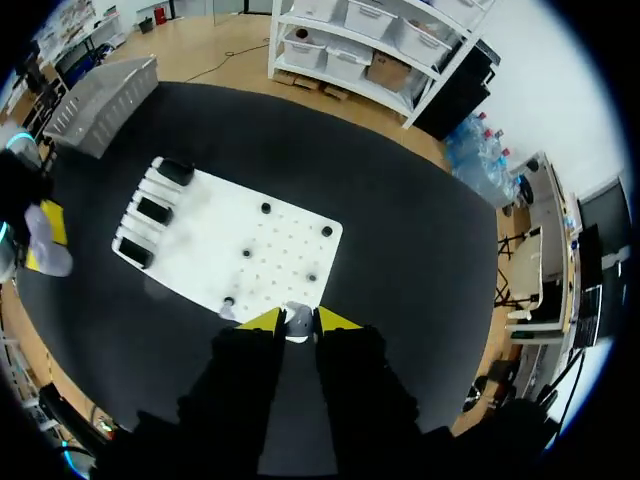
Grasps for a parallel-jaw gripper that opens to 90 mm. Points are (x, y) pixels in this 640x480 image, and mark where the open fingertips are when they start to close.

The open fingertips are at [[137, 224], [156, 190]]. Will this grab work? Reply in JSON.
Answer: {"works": true}

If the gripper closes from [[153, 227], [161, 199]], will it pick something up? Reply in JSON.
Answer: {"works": true}

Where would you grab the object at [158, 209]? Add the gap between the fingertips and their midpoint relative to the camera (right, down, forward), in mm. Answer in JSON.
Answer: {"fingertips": [[153, 229], [166, 200]], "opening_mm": 42, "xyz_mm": [-191, -24, 226]}

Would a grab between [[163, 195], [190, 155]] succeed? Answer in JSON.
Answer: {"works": true}

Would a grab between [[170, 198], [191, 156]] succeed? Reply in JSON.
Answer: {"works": true}

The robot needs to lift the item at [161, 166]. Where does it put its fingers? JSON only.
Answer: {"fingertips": [[169, 190], [188, 161]]}

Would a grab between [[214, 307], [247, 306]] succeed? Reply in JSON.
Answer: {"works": true}

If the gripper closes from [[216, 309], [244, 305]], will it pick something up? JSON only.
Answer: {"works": true}

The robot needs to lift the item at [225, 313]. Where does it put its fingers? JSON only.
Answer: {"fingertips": [[215, 311], [244, 303]]}

